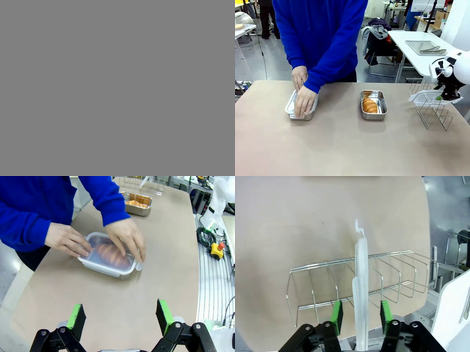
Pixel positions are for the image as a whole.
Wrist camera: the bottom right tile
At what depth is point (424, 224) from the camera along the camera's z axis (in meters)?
0.333

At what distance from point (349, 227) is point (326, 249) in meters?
0.066

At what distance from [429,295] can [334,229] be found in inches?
66.82

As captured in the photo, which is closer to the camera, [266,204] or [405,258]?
[266,204]

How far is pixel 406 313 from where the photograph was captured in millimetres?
389

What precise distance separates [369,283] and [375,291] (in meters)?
0.030

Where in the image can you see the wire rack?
(400, 271)

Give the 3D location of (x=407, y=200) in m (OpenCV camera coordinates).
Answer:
(0.142, -0.177, 0.297)

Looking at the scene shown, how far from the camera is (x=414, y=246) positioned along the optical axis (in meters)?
0.337

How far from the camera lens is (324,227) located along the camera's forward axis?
253 millimetres

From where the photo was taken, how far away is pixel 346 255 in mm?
281

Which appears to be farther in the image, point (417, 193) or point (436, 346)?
point (417, 193)

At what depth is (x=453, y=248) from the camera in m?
1.727

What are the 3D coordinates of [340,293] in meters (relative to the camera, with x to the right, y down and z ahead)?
(-0.028, 0.060, 0.296)

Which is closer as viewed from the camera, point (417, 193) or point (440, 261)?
point (417, 193)

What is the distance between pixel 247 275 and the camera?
0.220m

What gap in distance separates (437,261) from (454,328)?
47.58 inches

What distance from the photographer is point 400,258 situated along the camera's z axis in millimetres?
329
